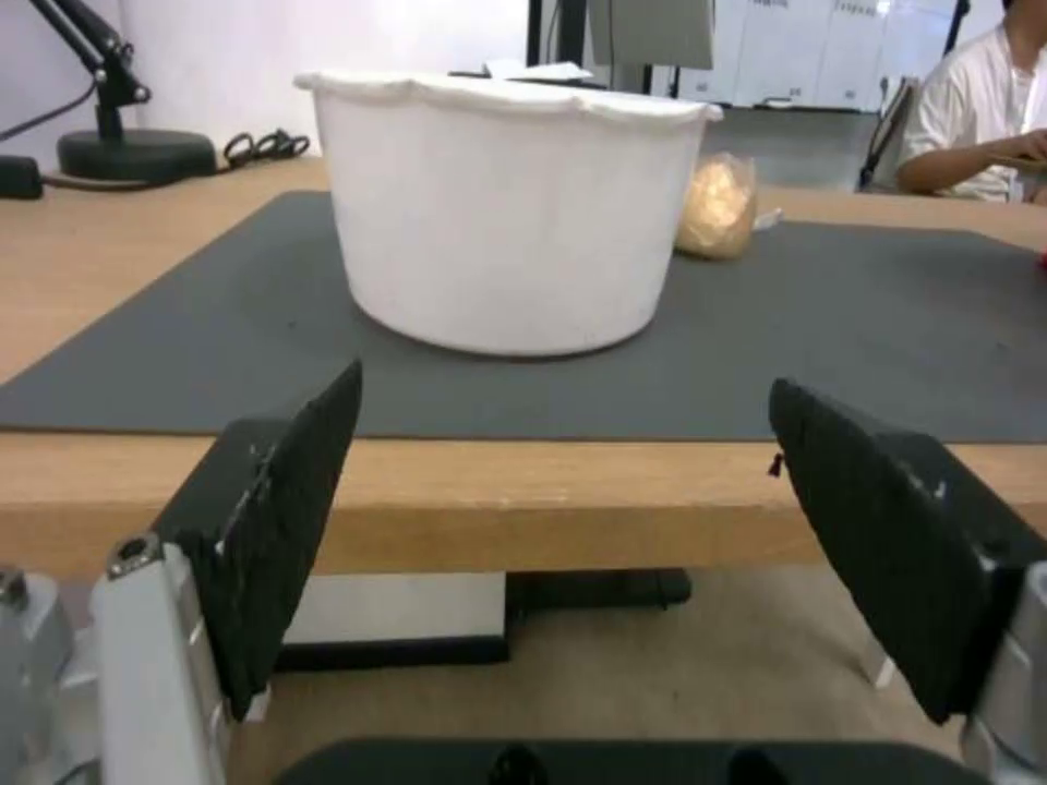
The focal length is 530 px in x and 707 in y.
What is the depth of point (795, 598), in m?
1.302
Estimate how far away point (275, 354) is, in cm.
27.0
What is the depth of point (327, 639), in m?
1.083
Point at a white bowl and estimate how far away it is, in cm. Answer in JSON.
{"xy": [507, 210], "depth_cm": 24.2}
